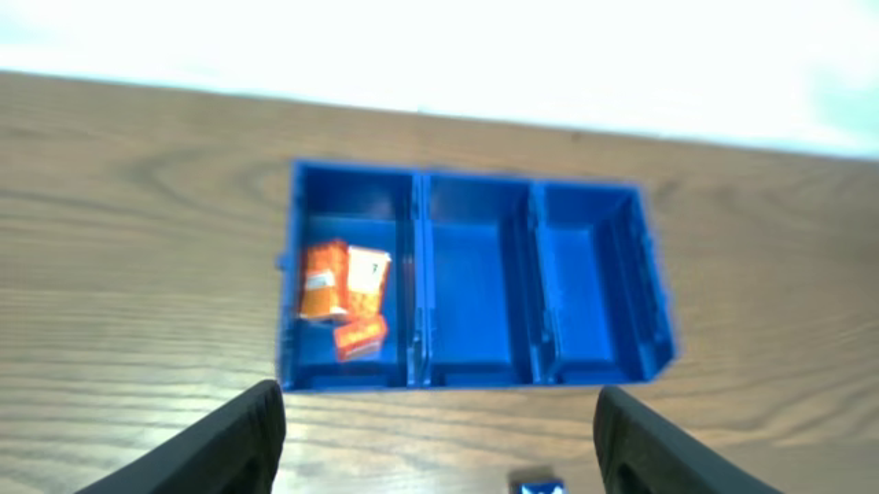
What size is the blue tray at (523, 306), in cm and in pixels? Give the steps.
Physical size ≈ 29.5 cm
Opposite edges: (283, 275), (657, 275)
Size in the image = 657 - 283 = 374 px
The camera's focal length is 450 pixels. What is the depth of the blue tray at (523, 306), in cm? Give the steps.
Depth = focal length * physical size / size in the image = 450 * 29.5 / 374 = 35.5 cm
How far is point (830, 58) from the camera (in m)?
0.402
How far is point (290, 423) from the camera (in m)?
0.345
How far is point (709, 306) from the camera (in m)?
0.473
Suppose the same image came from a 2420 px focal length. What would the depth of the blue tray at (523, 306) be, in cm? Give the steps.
Depth = focal length * physical size / size in the image = 2420 * 29.5 / 374 = 190.9 cm
